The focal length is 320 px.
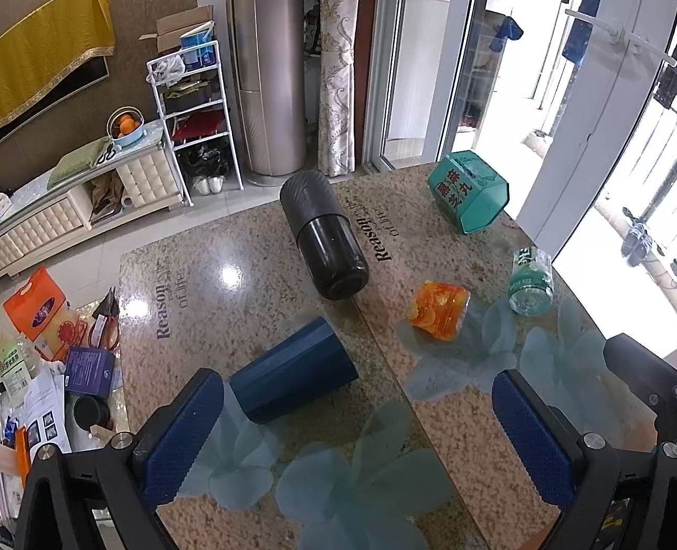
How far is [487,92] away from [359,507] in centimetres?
210.0

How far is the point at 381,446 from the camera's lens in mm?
302

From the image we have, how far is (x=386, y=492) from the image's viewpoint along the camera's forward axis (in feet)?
0.892

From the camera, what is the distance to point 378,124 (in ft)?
5.317

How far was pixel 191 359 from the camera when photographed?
1.173 feet

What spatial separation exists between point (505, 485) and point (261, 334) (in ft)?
1.108

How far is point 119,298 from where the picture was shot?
40.7 centimetres

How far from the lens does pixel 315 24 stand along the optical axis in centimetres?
127.7

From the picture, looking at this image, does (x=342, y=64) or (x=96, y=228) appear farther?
(x=96, y=228)

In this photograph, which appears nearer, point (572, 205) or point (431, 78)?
point (572, 205)

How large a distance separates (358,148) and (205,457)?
1700 millimetres

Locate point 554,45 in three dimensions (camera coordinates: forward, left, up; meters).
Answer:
(1.488, -1.518, 1.694)

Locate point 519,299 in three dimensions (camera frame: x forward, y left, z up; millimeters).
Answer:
(373, -236, -32)

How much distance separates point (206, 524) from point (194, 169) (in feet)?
5.575

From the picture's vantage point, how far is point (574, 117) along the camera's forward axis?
0.538m

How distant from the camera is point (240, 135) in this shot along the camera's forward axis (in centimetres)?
158.2

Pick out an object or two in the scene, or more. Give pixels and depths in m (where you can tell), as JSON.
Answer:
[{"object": "dark blue cup", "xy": [293, 375], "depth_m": 0.289}, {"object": "teal hexagonal tin", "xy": [468, 198], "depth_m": 0.422}, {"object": "black flask", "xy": [324, 240], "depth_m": 0.383}, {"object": "clear teal-printed cup", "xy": [530, 281]}, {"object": "orange cup", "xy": [437, 309], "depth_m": 0.335}, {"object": "granite table", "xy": [265, 533], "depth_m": 0.243}]

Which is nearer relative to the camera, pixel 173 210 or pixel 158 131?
pixel 158 131
